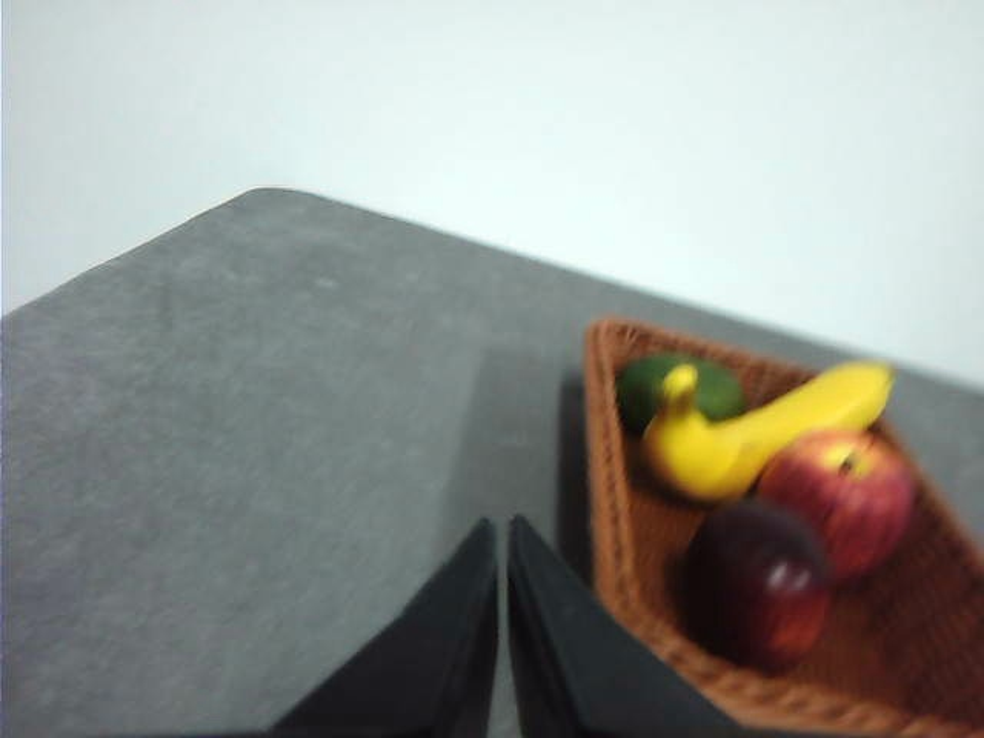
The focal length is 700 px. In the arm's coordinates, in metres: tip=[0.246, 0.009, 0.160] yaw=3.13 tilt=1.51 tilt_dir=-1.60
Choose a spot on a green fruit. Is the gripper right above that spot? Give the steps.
Green fruit: pixel (643, 394)
Where the gripper would land: below the picture
Gap right in the picture ≈ 0.107 m
Gap up in the picture ≈ 0.276 m
Picture right, in the arm's axes = (cos(yaw), sin(yaw)) = (cos(3.13), sin(3.13)) = (-1.000, 0.012)
Picture up, in the arm's axes = (-sin(yaw), cos(yaw)) = (-0.012, -1.000)
Move = gap right × picture right + gap up × picture up = 0.107 × (-1.000, 0.012) + 0.276 × (-0.012, -1.000) = (-0.110, -0.275) m
New position = tip + move = (0.246, 0.009) + (-0.110, -0.275) = (0.136, -0.266) m
Distance to move = √((-0.110)² + (-0.275)²) = 0.296 m
Lined up (within 0.02 m)? 0.296 ≥ 0.02, so no
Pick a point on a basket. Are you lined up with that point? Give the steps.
Basket: pixel (615, 509)
Where the gripper would land: below the picture
Gap right in the picture ≈ 0.065 m
Gap up in the picture ≈ 0.136 m
Picture right, in the arm's axes = (cos(yaw), sin(yaw)) = (cos(3.13), sin(3.13)) = (-1.000, 0.012)
Picture up, in the arm's axes = (-sin(yaw), cos(yaw)) = (-0.012, -1.000)
Move = gap right × picture right + gap up × picture up = 0.065 × (-1.000, 0.012) + 0.136 × (-0.012, -1.000) = (-0.067, -0.135) m
New position = tip + move = (0.246, 0.009) + (-0.067, -0.135) = (0.179, -0.126) m
Distance to move = √((-0.067)² + (-0.135)²) = 0.151 m
Lined up (within 0.02 m)? 0.151 ≥ 0.02, so no
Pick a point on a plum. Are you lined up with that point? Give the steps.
Plum: pixel (757, 581)
Where the gripper would land: below the picture
Gap right in the picture ≈ 0.124 m
Gap up in the picture ≈ 0.118 m
Picture right, in the arm's axes = (cos(yaw), sin(yaw)) = (cos(3.13), sin(3.13)) = (-1.000, 0.012)
Picture up, in the arm's axes = (-sin(yaw), cos(yaw)) = (-0.012, -1.000)
Move = gap right × picture right + gap up × picture up = 0.124 × (-1.000, 0.012) + 0.118 × (-0.012, -1.000) = (-0.125, -0.117) m
New position = tip + move = (0.246, 0.009) + (-0.125, -0.117) = (0.121, -0.108) m
Distance to move = √((-0.125)² + (-0.117)²) = 0.171 m
Lined up (within 0.02 m)? 0.171 ≥ 0.02, so no
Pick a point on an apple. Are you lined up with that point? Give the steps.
Apple: pixel (841, 498)
Where the gripper would land: below the picture
Gap right in the picture ≈ 0.180 m
Gap up in the picture ≈ 0.175 m
Picture right, in the arm's axes = (cos(yaw), sin(yaw)) = (cos(3.13), sin(3.13)) = (-1.000, 0.012)
Picture up, in the arm's axes = (-sin(yaw), cos(yaw)) = (-0.012, -1.000)
Move = gap right × picture right + gap up × picture up = 0.180 × (-1.000, 0.012) + 0.175 × (-0.012, -1.000) = (-0.182, -0.173) m
New position = tip + move = (0.246, 0.009) + (-0.182, -0.173) = (0.064, -0.164) m
Distance to move = √((-0.182)² + (-0.173)²) = 0.251 m
Lined up (within 0.02 m)? 0.251 ≥ 0.02, so no
